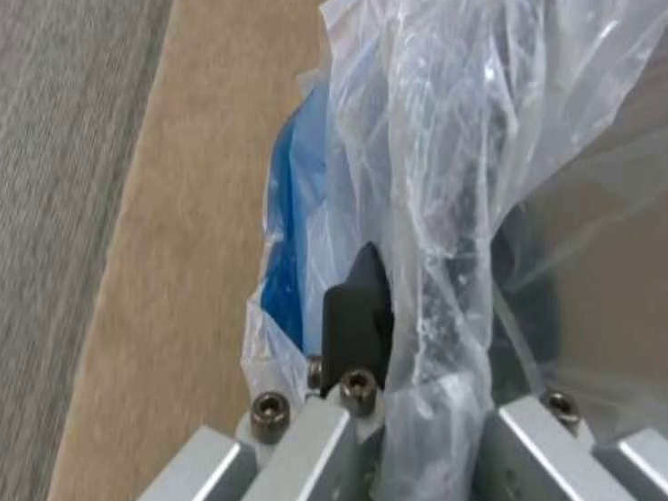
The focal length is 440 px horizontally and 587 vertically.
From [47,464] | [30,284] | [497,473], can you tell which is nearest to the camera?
[497,473]

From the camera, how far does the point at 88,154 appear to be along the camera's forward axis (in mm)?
472

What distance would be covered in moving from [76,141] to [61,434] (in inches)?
9.25

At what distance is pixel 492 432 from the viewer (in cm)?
8.9

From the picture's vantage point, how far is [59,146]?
1.563ft

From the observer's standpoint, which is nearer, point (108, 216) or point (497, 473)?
point (497, 473)

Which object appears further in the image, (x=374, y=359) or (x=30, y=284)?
(x=30, y=284)

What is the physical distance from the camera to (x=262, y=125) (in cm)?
47.3

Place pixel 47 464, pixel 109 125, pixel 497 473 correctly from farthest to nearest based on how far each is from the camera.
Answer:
pixel 109 125
pixel 47 464
pixel 497 473

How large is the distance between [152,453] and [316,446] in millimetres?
336

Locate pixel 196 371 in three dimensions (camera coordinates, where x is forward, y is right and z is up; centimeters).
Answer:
(38.6, -12.1, -8.1)

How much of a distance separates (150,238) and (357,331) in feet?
1.201

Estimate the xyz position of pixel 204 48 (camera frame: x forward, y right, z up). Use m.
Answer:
(0.510, -0.147, 0.172)

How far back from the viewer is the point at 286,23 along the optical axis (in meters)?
0.520

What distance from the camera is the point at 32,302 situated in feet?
1.367

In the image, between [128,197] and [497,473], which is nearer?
[497,473]

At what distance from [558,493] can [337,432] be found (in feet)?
0.126

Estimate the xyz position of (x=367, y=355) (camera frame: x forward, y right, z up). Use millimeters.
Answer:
(111, 9, -20)

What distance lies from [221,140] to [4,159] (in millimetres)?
234

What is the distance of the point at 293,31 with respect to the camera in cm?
51.5

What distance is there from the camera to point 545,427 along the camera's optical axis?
0.081 meters

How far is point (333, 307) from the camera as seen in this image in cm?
12.2

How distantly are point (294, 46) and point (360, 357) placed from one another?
44.5 cm
